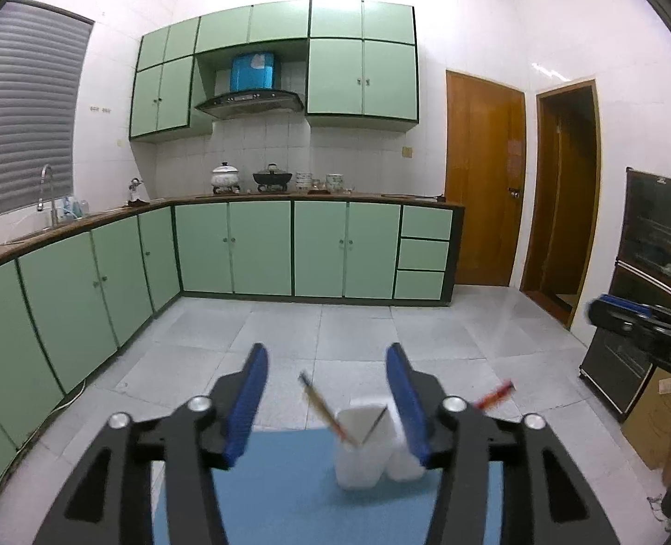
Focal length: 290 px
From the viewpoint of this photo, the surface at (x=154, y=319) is 1.72 m away.
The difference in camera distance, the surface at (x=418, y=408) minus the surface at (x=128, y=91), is -1.51 m.
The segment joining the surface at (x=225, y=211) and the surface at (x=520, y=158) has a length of 2.73 m.
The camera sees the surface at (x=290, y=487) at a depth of 0.32 m.
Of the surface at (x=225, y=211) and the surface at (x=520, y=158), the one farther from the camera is the surface at (x=520, y=158).
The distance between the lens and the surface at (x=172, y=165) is 2.29 m.
